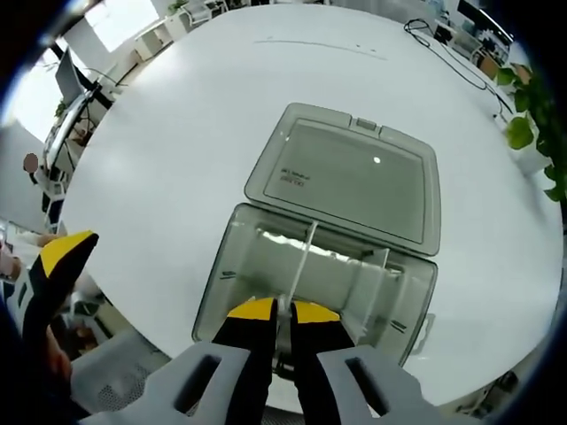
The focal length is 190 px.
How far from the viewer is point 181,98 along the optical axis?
0.246m

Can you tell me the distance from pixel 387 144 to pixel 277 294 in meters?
0.175

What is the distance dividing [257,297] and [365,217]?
114 millimetres

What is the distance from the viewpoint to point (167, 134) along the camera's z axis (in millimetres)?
224

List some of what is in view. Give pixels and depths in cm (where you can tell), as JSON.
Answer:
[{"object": "thin clear divider", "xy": [304, 253]}, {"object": "open box", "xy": [226, 275], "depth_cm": 14.1}, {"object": "lid", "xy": [354, 177], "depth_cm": 14.8}]

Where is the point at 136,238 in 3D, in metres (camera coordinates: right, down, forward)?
(-0.189, 0.028, 0.186)

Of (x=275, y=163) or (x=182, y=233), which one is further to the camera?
(x=182, y=233)

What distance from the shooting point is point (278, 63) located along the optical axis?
242mm

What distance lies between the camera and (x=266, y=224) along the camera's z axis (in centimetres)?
16.6

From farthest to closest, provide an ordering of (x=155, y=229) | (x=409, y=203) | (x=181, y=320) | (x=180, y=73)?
(x=180, y=73)
(x=155, y=229)
(x=181, y=320)
(x=409, y=203)

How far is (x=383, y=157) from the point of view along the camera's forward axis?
15.1cm

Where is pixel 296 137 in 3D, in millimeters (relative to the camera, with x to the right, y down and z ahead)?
(11, -73, 163)

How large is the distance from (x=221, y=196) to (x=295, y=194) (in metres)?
0.084

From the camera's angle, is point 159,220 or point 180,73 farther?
point 180,73

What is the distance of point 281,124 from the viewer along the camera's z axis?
16.4cm

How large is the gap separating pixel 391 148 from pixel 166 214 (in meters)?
0.251

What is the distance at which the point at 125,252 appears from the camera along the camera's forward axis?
0.184m

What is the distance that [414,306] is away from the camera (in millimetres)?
109
